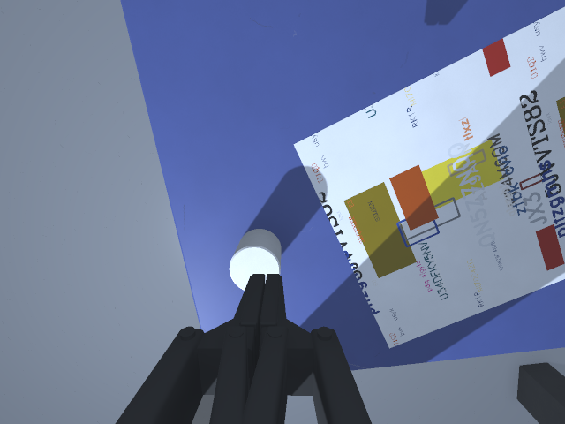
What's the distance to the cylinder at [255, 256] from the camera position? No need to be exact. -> ~19 centimetres
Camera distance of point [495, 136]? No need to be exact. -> ~21 centimetres
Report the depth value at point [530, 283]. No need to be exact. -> ~24 centimetres
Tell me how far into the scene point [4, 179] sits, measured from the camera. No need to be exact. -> ~106 centimetres
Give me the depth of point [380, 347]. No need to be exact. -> ~26 centimetres
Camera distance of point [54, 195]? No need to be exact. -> ~107 centimetres
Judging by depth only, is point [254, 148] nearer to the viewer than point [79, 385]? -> yes
